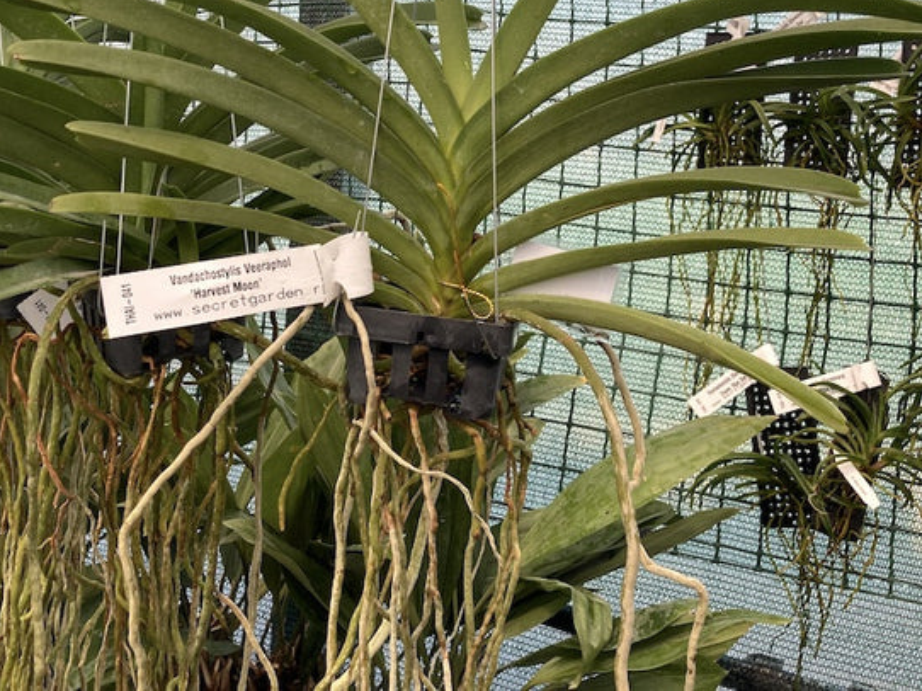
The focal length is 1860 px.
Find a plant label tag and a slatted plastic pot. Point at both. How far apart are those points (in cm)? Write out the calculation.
Plant label tag: pixel (237, 285), depth ~ 91.1 cm
Slatted plastic pot: pixel (429, 359), depth ~ 89.4 cm
Gap across the image ~ 10.1 cm
Depth gap = 91.1 - 89.4 = 1.7 cm
Distance = sqrt(gap across the image**2 + depth gap**2) = sqrt(10.1**2 + 1.7**2) = 10.2 cm
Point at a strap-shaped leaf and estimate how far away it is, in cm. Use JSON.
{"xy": [208, 46], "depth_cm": 91.0}
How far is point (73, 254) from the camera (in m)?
1.039
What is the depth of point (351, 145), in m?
0.940
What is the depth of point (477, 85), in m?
0.958
